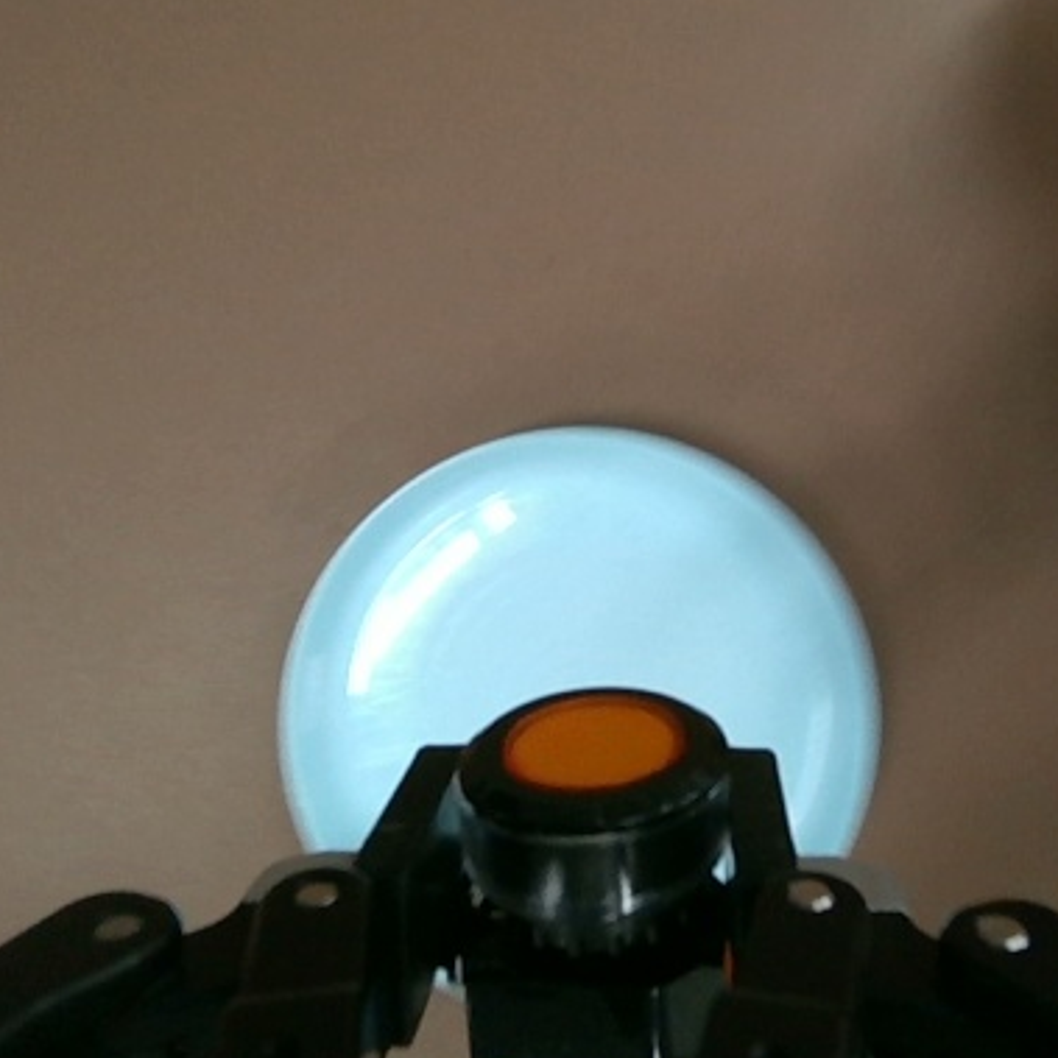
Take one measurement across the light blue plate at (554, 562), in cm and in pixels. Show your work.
Physical span ≈ 18.2 cm
Edge pixels: (294, 638), (867, 641)
Apparent span = √((867 - 294)² + (641 - 638)²) = 573 px
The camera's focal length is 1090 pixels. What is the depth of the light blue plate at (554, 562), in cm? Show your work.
Depth = focal length · physical span / apparent span = 1090 · 18.2 / 573 = 34.6 cm
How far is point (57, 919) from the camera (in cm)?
11.1
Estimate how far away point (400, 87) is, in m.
0.355
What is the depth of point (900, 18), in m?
0.354
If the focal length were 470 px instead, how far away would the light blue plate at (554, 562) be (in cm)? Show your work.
Depth = focal length · physical span / apparent span = 470 · 18.2 / 573 = 14.9 cm
